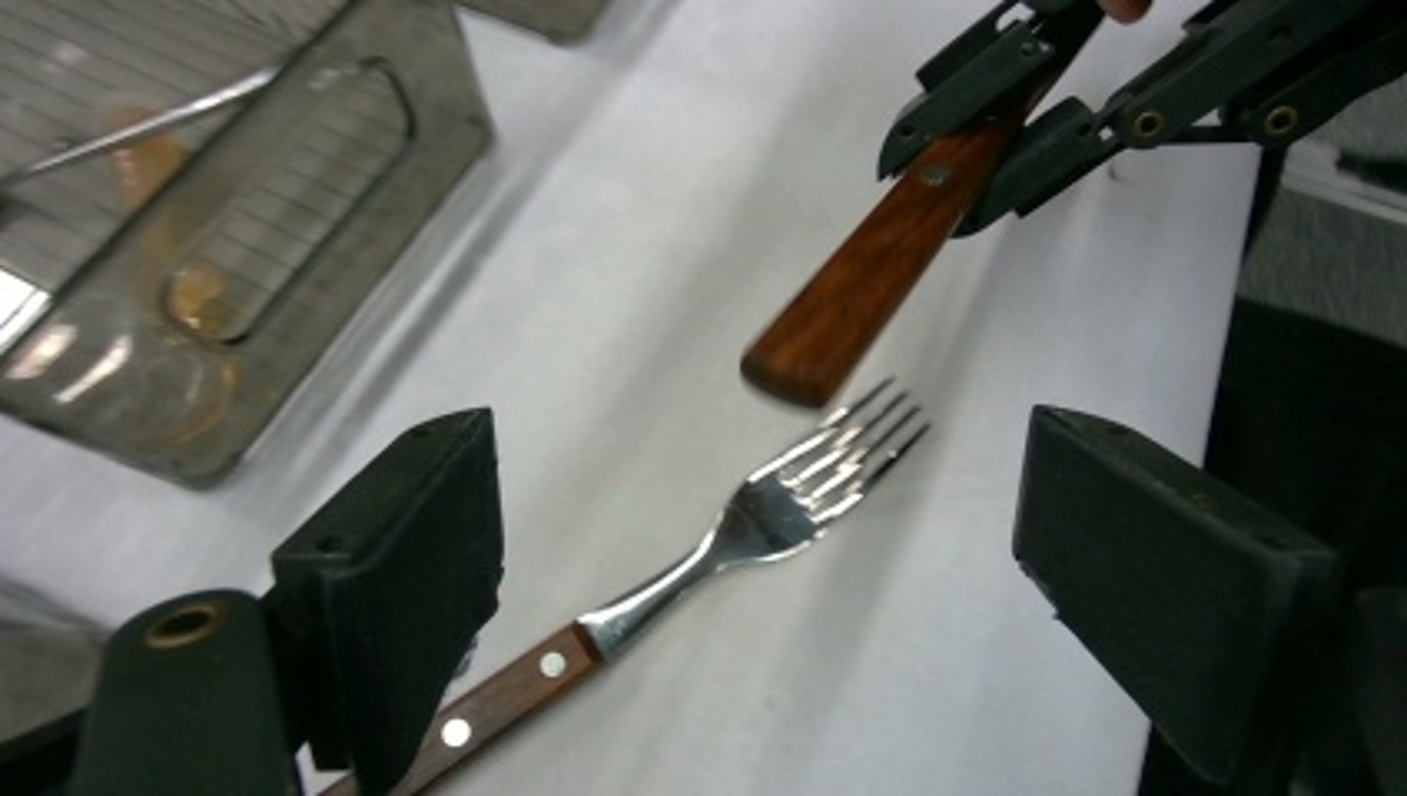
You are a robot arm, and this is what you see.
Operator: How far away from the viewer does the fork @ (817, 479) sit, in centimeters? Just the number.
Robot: 20.4
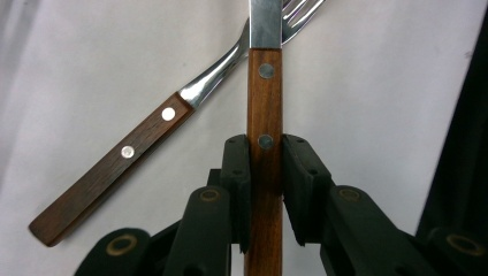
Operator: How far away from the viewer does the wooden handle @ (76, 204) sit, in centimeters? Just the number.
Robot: 11.9
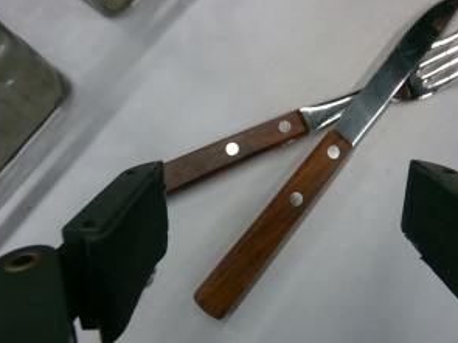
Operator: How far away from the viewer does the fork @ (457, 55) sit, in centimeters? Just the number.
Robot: 17.6
